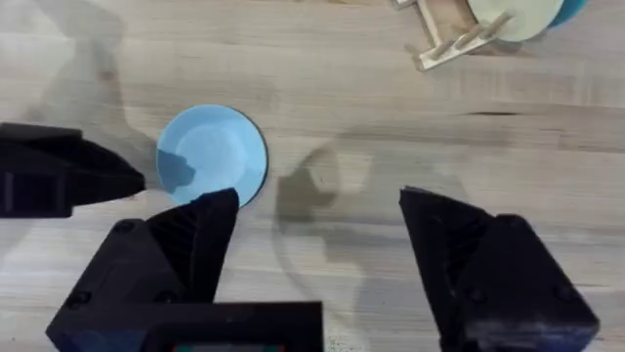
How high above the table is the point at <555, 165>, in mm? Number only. 0
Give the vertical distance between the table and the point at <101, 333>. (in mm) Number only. 300
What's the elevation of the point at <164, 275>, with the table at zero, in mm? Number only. 282
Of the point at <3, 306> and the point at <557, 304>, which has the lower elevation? point at <3, 306>
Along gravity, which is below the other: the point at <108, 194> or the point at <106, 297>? point at <108, 194>
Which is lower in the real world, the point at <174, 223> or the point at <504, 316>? point at <174, 223>
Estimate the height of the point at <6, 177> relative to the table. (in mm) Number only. 165
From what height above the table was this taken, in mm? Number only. 373
